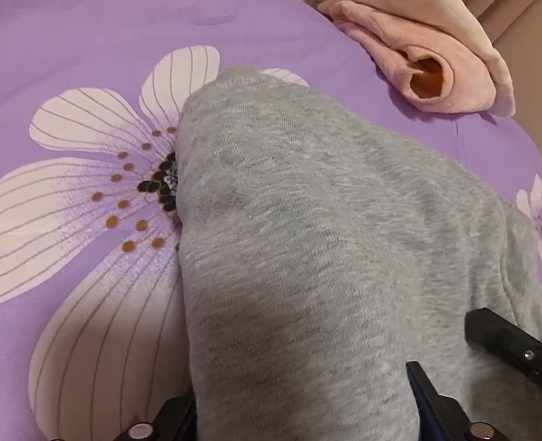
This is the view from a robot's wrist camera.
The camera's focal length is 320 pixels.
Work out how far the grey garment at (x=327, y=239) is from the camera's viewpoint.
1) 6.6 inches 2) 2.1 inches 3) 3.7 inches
3) 3.7 inches
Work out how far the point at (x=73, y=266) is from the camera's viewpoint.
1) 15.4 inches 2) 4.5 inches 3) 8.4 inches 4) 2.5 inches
2) 4.5 inches
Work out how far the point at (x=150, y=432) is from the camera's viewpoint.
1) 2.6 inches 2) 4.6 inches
1) 2.6 inches
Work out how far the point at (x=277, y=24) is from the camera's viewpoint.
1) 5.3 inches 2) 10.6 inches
2) 10.6 inches
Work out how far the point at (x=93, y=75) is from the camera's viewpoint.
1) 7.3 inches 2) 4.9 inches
1) 7.3 inches
